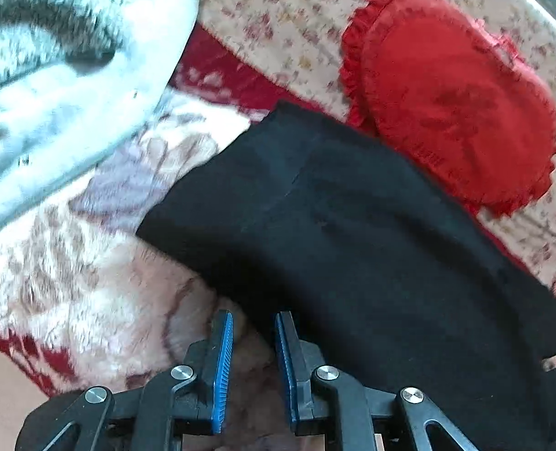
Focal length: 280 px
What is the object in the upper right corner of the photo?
Red heart-shaped cushion

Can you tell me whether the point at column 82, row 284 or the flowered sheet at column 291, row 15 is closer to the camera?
The point at column 82, row 284.

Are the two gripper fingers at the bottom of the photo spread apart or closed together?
Spread apart

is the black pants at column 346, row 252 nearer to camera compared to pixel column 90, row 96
Yes.

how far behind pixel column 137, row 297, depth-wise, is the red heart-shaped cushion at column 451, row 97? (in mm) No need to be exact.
~175 mm.

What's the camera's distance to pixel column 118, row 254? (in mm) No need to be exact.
~154 mm.

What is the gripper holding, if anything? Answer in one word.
Nothing

